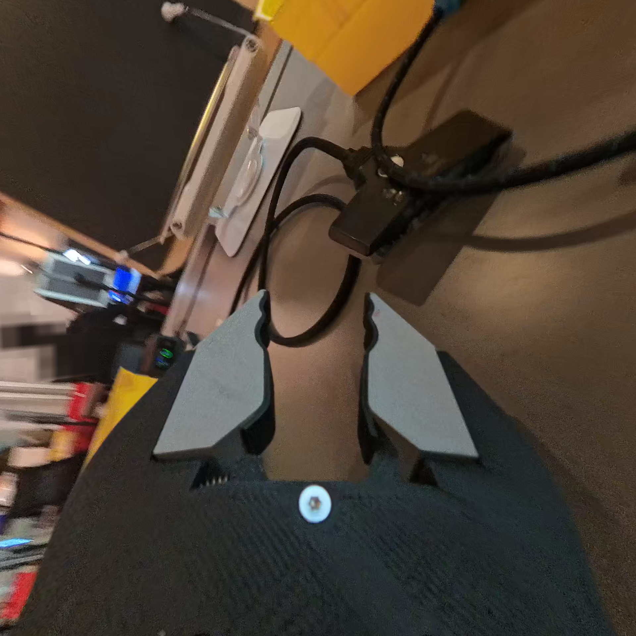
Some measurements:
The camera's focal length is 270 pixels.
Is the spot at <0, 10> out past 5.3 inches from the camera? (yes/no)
yes

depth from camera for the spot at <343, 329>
Roughly 19.3 centimeters.

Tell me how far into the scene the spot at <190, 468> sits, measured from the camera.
Looks like 5.9 centimeters.

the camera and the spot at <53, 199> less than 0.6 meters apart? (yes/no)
yes

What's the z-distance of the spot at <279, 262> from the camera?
It's roughly 29.5 centimeters from the lens.

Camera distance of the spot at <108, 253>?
Its depth is about 32.2 centimeters.

